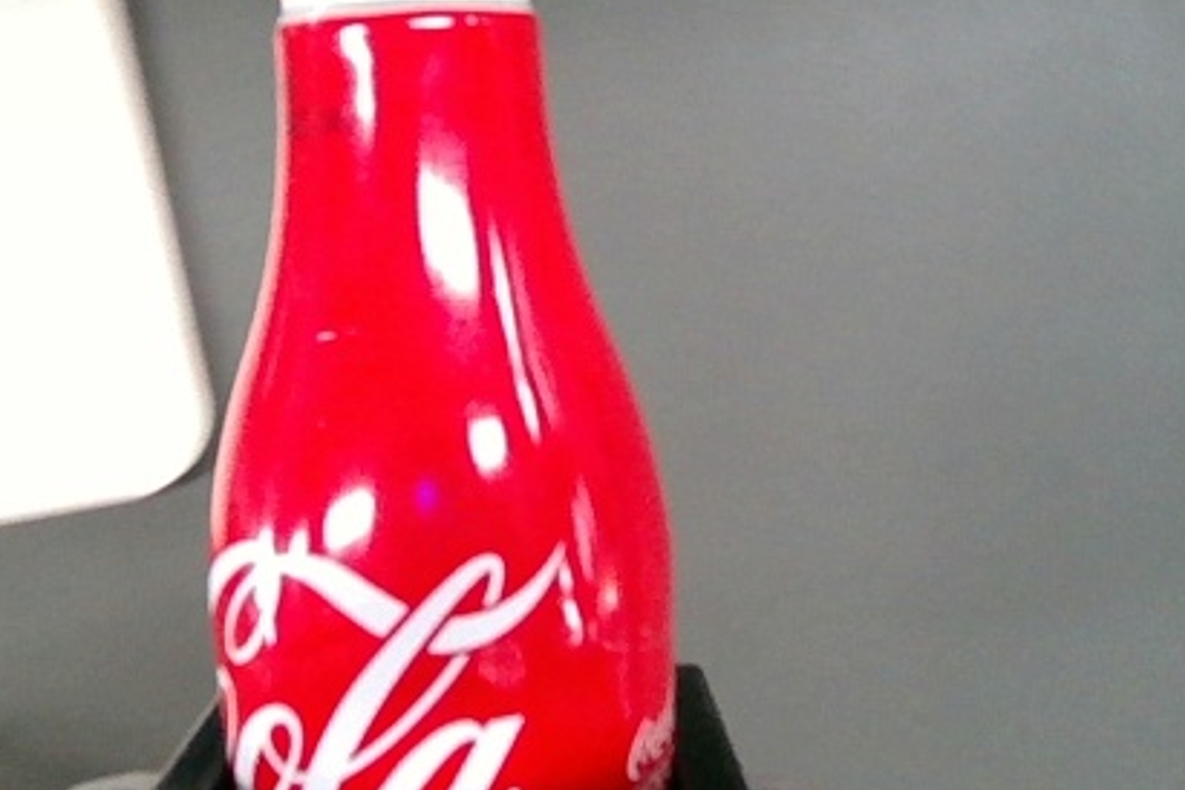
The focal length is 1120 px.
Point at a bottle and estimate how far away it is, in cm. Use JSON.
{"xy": [445, 592], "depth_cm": 10.1}
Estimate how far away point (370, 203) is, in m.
0.103
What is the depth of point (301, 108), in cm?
10.6
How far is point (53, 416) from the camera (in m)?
0.476
